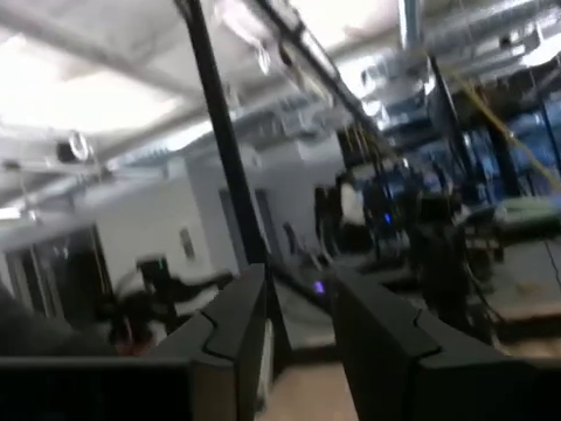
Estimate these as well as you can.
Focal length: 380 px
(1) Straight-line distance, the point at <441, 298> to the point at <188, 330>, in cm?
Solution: 73.8 cm
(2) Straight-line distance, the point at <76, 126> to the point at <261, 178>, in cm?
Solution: 247.0 cm
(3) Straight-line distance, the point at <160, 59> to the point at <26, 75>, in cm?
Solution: 120.4 cm
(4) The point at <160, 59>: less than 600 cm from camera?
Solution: yes
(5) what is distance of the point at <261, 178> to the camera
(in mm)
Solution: 5465 mm
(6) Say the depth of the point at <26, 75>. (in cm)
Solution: 334.2 cm
